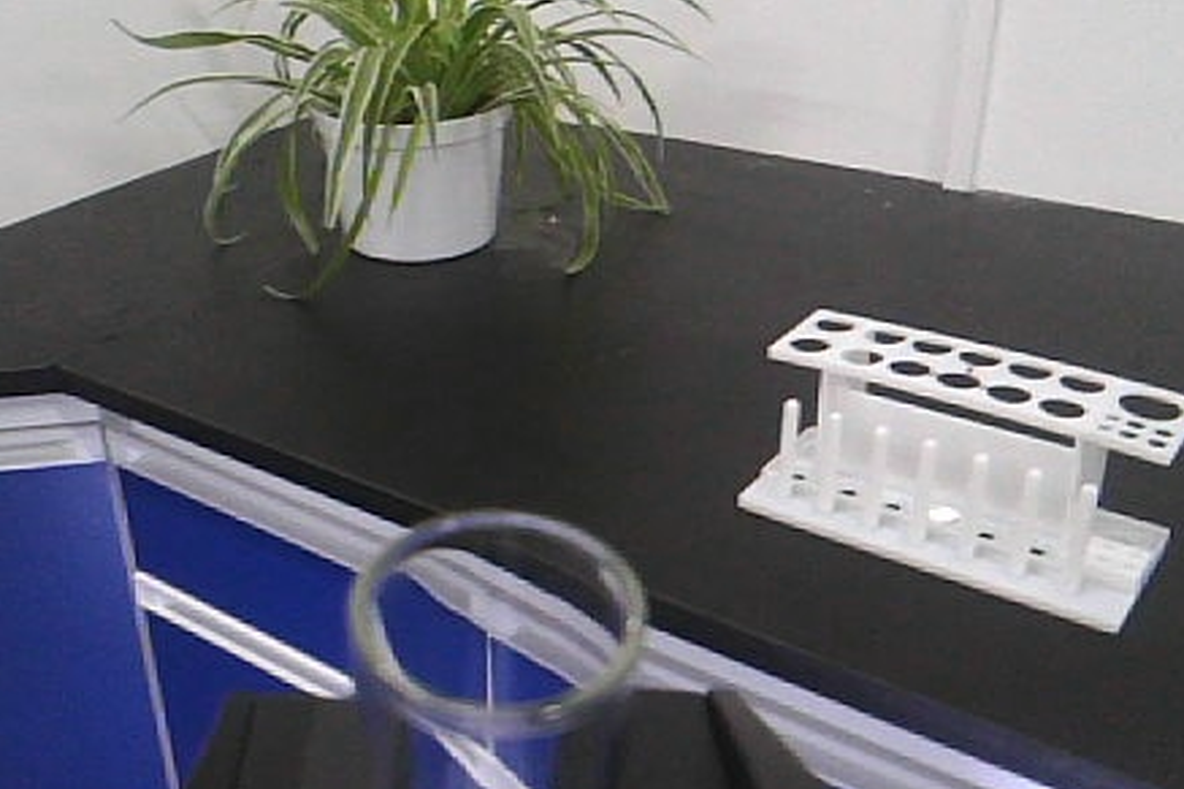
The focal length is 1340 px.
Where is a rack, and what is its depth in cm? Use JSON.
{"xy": [952, 454], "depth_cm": 75.8}
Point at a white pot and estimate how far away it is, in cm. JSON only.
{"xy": [448, 215], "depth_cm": 115.3}
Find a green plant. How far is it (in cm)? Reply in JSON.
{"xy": [415, 25], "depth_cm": 104.8}
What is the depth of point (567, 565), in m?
0.099
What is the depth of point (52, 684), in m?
1.202
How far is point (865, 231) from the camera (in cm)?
119.1
